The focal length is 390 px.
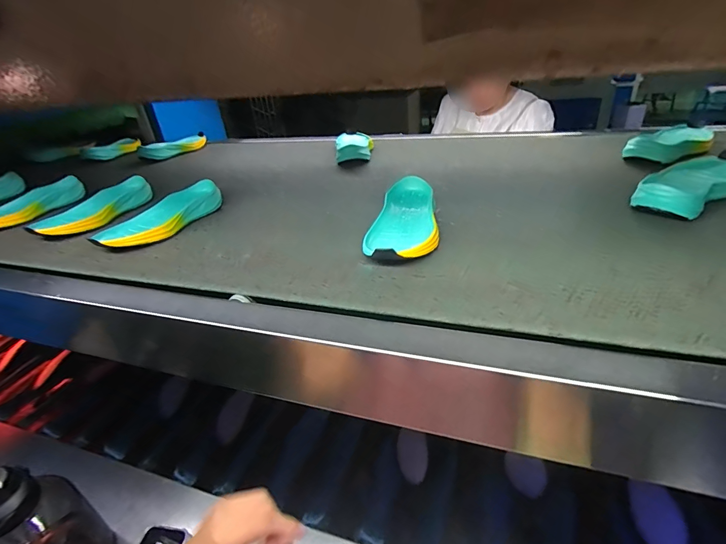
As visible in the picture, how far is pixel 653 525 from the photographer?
1.909ft

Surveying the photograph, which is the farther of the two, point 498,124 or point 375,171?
point 498,124

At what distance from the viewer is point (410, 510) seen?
675 mm

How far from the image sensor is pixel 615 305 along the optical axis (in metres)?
0.36

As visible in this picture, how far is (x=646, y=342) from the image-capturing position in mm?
316

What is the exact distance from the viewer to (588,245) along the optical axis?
0.45 meters

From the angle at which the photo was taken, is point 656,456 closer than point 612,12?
No

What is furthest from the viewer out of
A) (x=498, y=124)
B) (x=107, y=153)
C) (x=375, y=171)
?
(x=498, y=124)

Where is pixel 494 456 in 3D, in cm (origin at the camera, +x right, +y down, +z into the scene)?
(23.1, 32.6, 68.1)

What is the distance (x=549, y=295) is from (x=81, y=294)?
1.735ft

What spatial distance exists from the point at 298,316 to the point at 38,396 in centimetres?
107.4

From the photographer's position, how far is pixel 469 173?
2.404ft

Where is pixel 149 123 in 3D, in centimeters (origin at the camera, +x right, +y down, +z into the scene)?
(-70.3, -48.9, 126.8)

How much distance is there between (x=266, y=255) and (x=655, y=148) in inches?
26.20

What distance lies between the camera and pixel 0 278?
1.722ft

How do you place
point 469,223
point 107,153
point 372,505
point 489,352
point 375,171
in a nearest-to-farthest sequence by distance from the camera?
point 489,352 < point 469,223 < point 372,505 < point 375,171 < point 107,153

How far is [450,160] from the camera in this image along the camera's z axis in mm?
824

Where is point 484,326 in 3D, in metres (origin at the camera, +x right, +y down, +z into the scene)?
(0.111, 0.050, 0.353)

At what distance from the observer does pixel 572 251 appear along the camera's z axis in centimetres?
44.7

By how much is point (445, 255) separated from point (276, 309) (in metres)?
0.21

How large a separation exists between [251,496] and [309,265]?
0.797 feet

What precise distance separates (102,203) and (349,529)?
0.72m

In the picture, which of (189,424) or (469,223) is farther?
(189,424)
